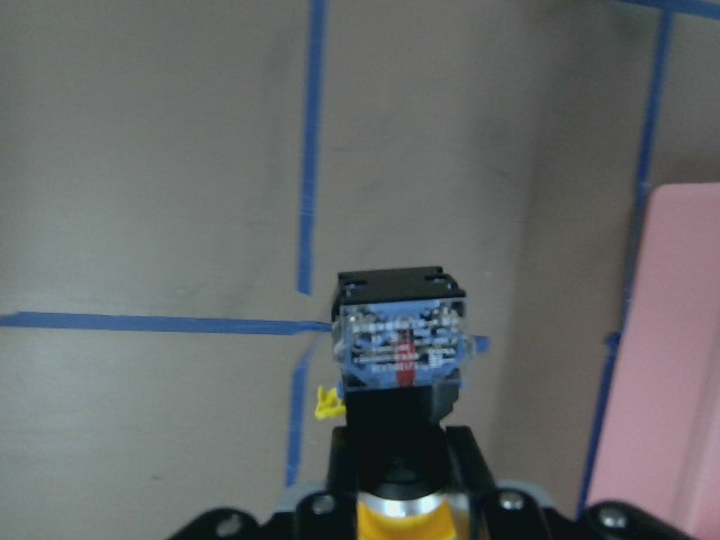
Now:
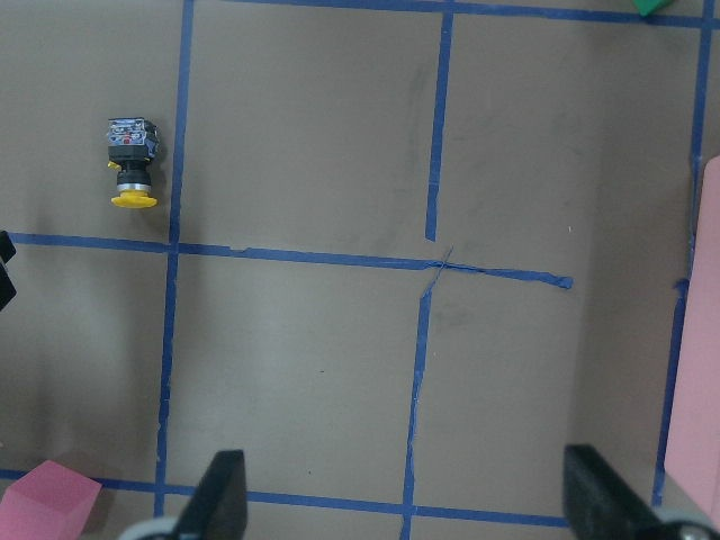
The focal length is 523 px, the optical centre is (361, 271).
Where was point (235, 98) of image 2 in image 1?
out of view
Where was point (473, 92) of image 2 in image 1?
[363, 82]
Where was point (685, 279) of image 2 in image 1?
[617, 333]
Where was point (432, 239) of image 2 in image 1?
[306, 292]
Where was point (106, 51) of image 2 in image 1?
out of view
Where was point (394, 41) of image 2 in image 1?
out of view
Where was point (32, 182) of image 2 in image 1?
out of view
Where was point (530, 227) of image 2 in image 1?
hidden
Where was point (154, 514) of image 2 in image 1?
out of view
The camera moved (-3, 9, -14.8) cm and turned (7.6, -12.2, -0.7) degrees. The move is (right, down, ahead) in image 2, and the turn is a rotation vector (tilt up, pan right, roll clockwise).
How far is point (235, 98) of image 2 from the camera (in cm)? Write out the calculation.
In image 1: out of view, so can't triangulate
Depth: about 48.7 cm
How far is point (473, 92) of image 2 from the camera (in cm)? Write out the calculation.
In image 1: (363, 82)
Lens distortion: small
Corrected for the turn = (363, 82) rotated by (-7.6, 12.2, 0.7) degrees = (476, 155)
Disparity in y = 155 - 92 = 63 px
Pixels from centre = 155 - 271 = -116 px
Depth = (focal length * move down - pixels from centre * move ahead) / disparity = (523 * 9 - (-116) * (-14.8)) / 63 = (4707 - 1716.8) / 63 = 2990.2 / 63 = 47.5 cm
